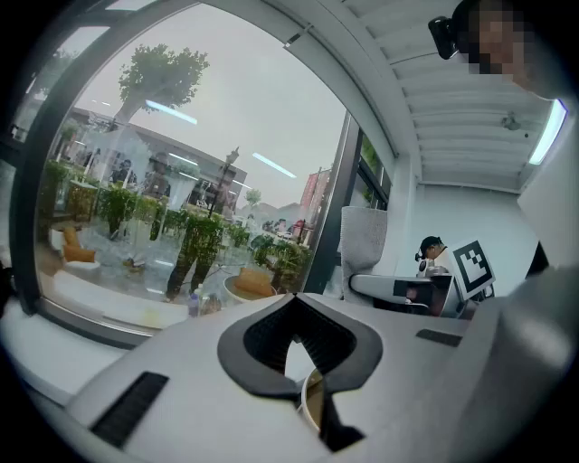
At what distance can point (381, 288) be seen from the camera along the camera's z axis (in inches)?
5.49

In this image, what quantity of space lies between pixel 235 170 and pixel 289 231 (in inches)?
17.79

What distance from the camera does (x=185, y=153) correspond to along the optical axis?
0.48 metres

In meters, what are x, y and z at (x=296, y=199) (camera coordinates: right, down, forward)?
(0.033, -0.176, 0.825)

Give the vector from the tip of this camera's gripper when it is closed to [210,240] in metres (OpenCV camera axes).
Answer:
(-0.391, 0.004, 0.482)

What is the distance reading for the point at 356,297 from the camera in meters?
0.16

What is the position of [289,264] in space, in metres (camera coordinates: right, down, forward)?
(-0.006, 0.230, 0.839)

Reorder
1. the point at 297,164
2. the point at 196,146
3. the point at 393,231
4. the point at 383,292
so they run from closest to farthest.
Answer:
1. the point at 383,292
2. the point at 196,146
3. the point at 297,164
4. the point at 393,231

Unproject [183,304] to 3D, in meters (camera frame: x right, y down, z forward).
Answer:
(-0.541, 0.385, 0.527)

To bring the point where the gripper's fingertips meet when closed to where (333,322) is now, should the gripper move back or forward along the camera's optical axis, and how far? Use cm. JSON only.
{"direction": "back", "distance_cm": 3.6}

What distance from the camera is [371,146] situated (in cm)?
105.1

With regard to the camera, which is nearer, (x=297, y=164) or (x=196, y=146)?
(x=196, y=146)

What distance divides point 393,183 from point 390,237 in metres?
0.68

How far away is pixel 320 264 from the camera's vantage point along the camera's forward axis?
87.5 cm

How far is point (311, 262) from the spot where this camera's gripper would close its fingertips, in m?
0.85

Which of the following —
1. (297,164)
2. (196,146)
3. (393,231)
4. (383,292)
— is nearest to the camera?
(383,292)

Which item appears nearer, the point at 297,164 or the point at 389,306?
the point at 389,306

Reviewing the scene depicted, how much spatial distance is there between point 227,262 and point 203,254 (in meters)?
0.13

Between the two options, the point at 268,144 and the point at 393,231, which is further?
the point at 393,231

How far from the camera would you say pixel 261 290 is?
751 mm

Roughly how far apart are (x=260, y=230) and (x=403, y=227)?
60.28 inches

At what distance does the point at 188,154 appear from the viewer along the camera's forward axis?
0.49 m

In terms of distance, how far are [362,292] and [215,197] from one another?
66.4 cm

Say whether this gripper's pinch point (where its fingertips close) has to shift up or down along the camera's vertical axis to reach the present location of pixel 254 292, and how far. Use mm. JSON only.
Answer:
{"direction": "down", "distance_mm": 321}

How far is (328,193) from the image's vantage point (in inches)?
36.95

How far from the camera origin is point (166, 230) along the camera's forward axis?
0.47 m

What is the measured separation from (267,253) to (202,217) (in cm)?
38.8
